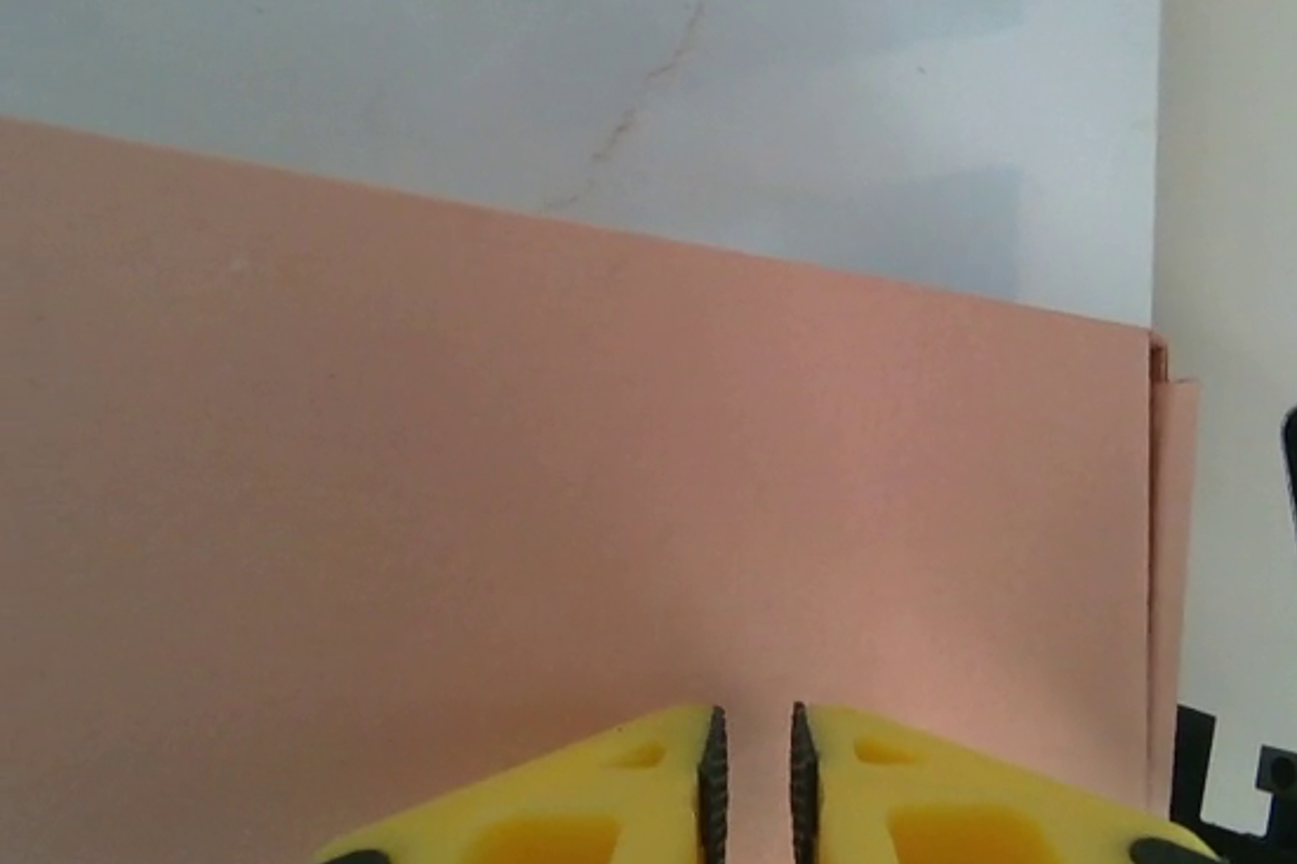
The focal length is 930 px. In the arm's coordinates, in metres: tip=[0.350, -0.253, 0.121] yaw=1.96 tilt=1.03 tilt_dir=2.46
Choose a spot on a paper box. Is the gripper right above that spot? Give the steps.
Paper box: pixel (391, 495)
Going straight down, the gripper lands at: (538, 691)
Offset right in the picture ≈ -0.014 m
Offset up in the picture ≈ 0.025 m
Picture right, in the arm's axes = (cos(yaw), sin(yaw)) = (cos(1.96), sin(1.96)) = (-0.379, 0.925)
Picture up, in the arm's axes = (-sin(yaw), cos(yaw)) = (-0.925, -0.379)
Move = offset right * picture right + offset up * picture up = -0.014 * (-0.379, 0.925) + 0.025 * (-0.925, -0.379) = (-0.018, -0.022) m
Target = tip + move = (0.350, -0.253) + (-0.018, -0.022) = (0.332, -0.275) m
Distance to move = sqrt((-0.018)^2 + (-0.022)^2) = 0.028 m
Lined up (within 0.02 m)? 0.028 >= 0.02, so no
